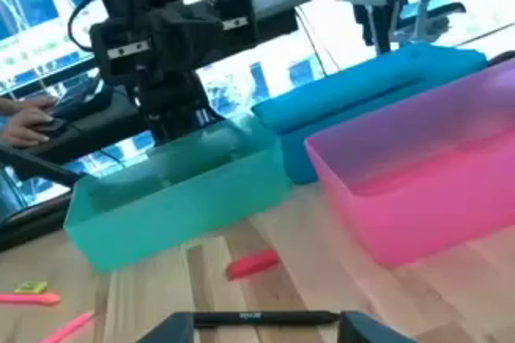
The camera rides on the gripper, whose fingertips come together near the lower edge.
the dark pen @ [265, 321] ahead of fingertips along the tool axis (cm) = 25.6
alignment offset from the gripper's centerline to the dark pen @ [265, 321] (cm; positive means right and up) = (2.1, -14.0)
